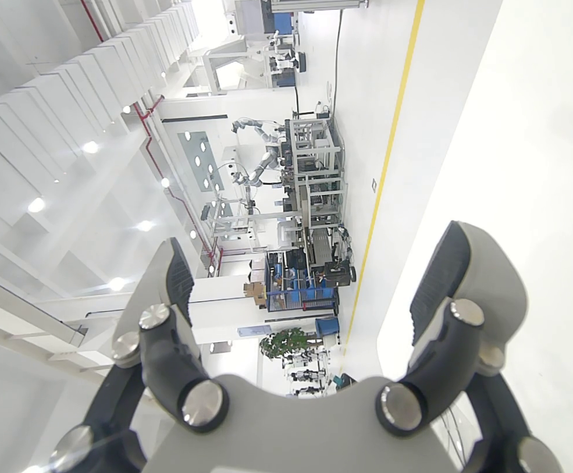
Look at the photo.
| closest to lens, the point at (361, 199) or the point at (103, 267) | point at (361, 199) |
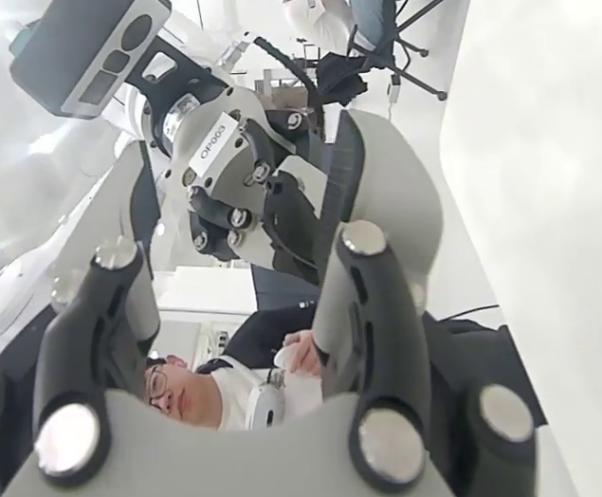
| closest to lens, the point at (394, 385) or the point at (475, 86) | point at (394, 385) |
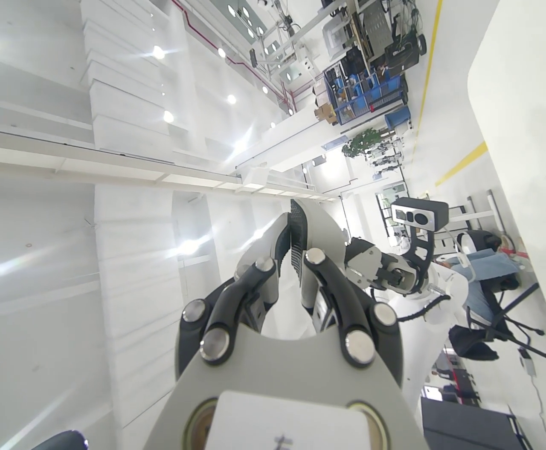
| closest to lens, the point at (199, 269) or the point at (490, 192) | point at (490, 192) |
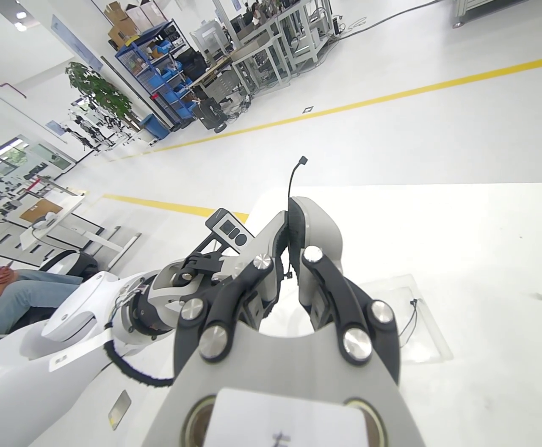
| closest to lens, the point at (175, 245) or the point at (130, 54) | point at (175, 245) |
